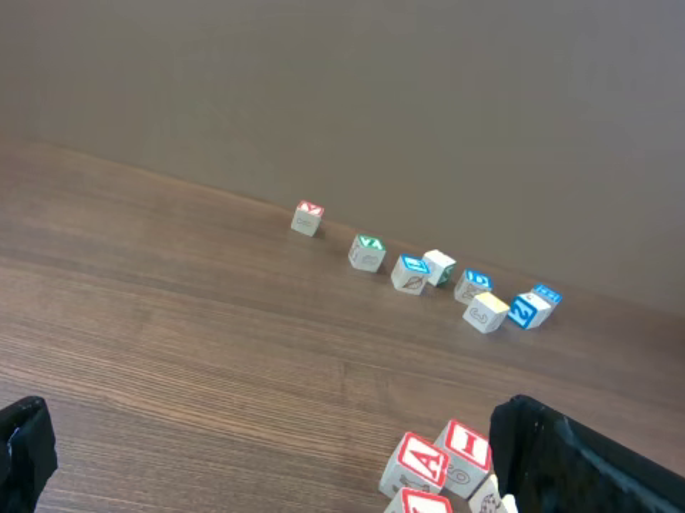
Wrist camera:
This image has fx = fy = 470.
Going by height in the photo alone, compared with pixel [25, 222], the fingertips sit lower.
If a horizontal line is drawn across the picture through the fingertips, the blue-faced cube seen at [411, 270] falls above it.
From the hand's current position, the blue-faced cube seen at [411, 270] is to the right.
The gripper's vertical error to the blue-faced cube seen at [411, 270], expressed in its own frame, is 6 inches down.
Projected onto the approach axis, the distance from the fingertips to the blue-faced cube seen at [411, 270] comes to 15 inches.
